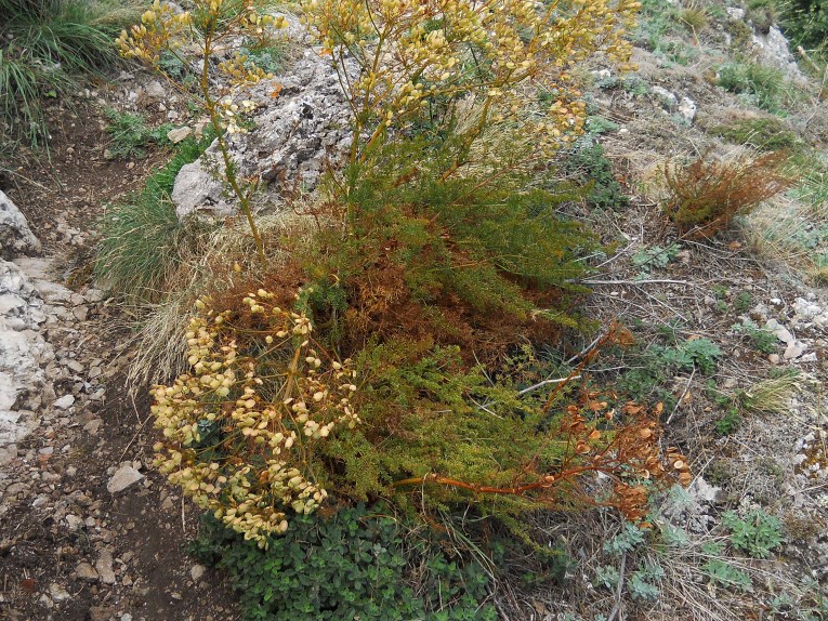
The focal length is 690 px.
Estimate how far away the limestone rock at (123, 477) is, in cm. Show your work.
Edges: (107, 489), (137, 468)
Physical size: about 15.3 cm
Apparent size = sqrt((137 - 107)^2 + (489 - 468)^2) = 37 px
Depth = focal length * physical size / apparent size = 690 * 15.3 / 37 = 285.3 cm
